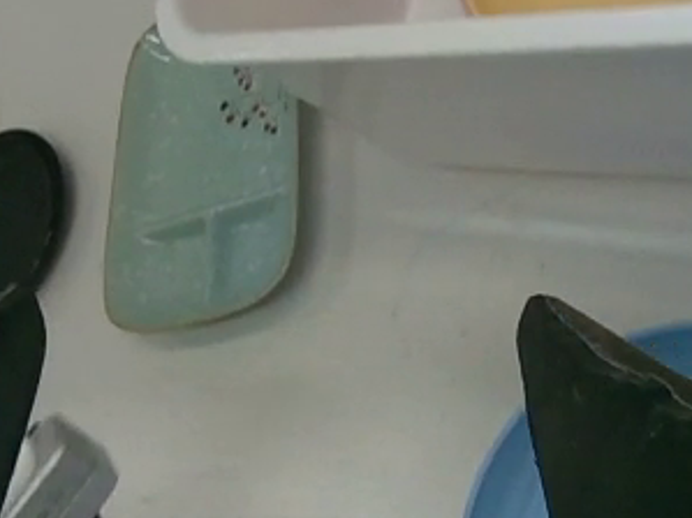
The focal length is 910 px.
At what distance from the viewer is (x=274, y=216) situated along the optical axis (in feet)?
1.630

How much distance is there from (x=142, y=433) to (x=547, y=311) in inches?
16.06

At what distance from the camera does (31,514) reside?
28.5 centimetres

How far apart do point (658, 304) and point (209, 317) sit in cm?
22.9

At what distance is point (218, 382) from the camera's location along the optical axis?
1.618ft

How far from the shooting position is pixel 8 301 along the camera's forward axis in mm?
135

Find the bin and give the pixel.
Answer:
(339, 35)

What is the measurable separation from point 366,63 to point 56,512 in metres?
0.176

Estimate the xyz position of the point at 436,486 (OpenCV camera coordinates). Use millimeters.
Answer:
(40, 101, 410)

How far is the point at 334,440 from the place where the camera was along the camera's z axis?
1.459ft

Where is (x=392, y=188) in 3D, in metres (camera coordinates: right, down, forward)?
(0.024, -0.037, 0.475)

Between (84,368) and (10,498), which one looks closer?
(10,498)

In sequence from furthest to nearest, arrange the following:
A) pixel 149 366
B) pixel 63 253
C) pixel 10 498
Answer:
1. pixel 63 253
2. pixel 149 366
3. pixel 10 498

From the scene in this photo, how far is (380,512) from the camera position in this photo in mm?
420

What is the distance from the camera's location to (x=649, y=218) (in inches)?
15.67

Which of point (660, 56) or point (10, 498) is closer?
point (660, 56)

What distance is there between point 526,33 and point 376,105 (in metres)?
0.097

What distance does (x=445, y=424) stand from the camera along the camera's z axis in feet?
1.370
